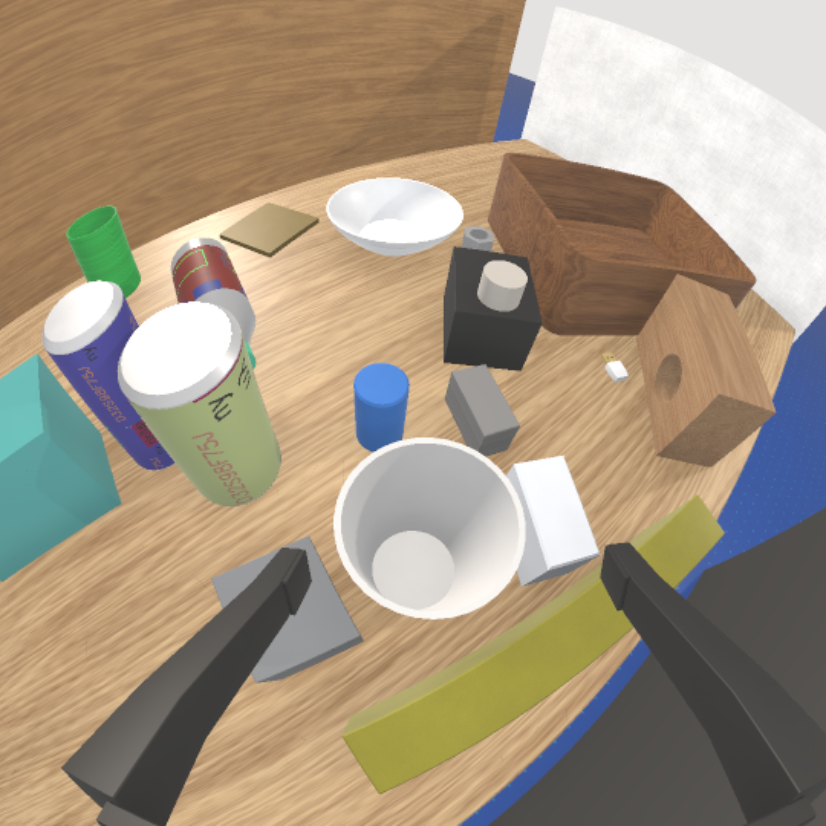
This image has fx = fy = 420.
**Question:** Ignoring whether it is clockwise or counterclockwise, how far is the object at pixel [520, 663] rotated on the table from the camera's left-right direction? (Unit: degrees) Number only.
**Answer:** 28

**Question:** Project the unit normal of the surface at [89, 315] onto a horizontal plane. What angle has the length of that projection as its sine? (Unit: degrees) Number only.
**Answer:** 1

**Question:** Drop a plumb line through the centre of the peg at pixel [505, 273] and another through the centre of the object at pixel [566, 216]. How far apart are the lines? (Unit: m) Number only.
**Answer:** 0.23

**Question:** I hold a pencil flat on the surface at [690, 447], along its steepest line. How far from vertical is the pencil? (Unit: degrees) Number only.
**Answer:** 0

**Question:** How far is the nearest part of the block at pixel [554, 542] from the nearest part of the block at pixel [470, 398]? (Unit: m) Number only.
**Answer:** 0.03

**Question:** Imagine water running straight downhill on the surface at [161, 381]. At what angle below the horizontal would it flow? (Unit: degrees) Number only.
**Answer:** 0

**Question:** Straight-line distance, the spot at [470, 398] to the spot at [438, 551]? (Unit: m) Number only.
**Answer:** 0.10

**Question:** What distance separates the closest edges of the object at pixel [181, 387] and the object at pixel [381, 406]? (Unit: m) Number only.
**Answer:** 0.05

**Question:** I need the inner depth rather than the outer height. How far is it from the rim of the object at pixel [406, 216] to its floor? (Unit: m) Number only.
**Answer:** 0.04

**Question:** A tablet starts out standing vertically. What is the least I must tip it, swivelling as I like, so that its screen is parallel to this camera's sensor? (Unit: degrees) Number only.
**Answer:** 56

